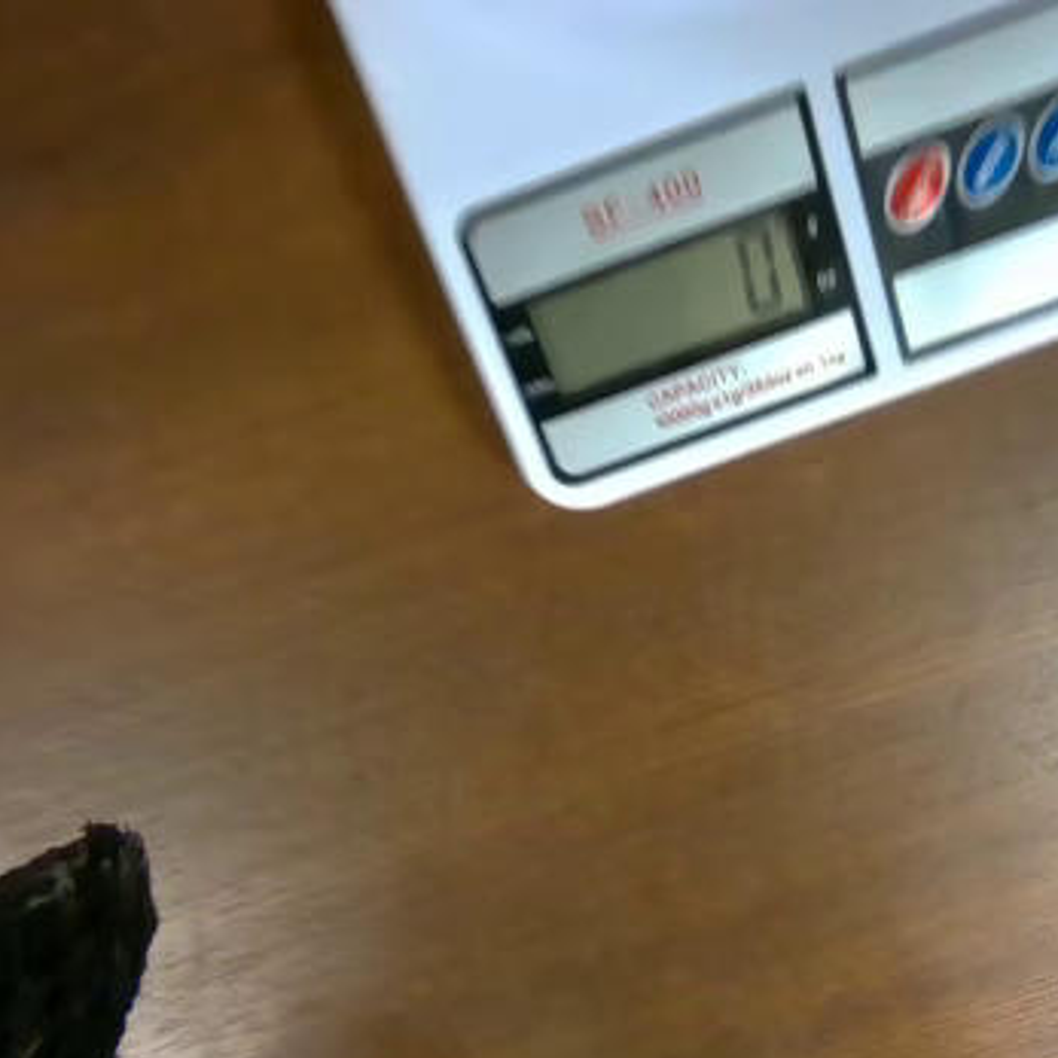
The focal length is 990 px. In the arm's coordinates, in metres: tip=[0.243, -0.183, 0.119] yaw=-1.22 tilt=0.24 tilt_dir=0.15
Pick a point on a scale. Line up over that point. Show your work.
Scale: pixel (782, 202)
Going straight down, the gripper lands at: (595, 572)
Offset right in the picture ≈ 0.034 m
Offset up in the picture ≈ 0.077 m
Picture right, in the arm's axes = (cos(yaw), sin(yaw)) = (cos(-1.22), sin(-1.22)) = (0.344, -0.939)
Picture up, in the arm's axes = (-sin(yaw), cos(yaw)) = (0.939, 0.344)
Move = offset right · picture right + offset up · picture up = 0.034 · (0.344, -0.939) + 0.077 · (0.939, 0.344) = (0.084, -0.005) m
Target = tip + move = (0.243, -0.183) + (0.084, -0.005) = (0.327, -0.188) m
Distance to move = √(0.084² + (-0.005)²) = 0.084 m
Lined up already (within 0.02 m)? 0.084 ≥ 0.02, so no
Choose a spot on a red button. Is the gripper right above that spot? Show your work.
Red button: pixel (922, 172)
Going straight down, the gripper lands at: (595, 572)
Offset right in the picture ≈ 0.060 m
Offset up in the picture ≈ 0.083 m
Picture right, in the arm's axes = (cos(yaw), sin(yaw)) = (cos(-1.22), sin(-1.22)) = (0.344, -0.939)
Picture up, in the arm's axes = (-sin(yaw), cos(yaw)) = (0.939, 0.344)
Move = offset right · picture right + offset up · picture up = 0.060 · (0.344, -0.939) + 0.083 · (0.939, 0.344) = (0.099, -0.028) m
Target = tip + move = (0.243, -0.183) + (0.099, -0.028) = (0.342, -0.211) m
Distance to move = √(0.099² + (-0.028)²) = 0.103 m
Lined up (within 0.02 m)? 0.103 ≥ 0.02, so no
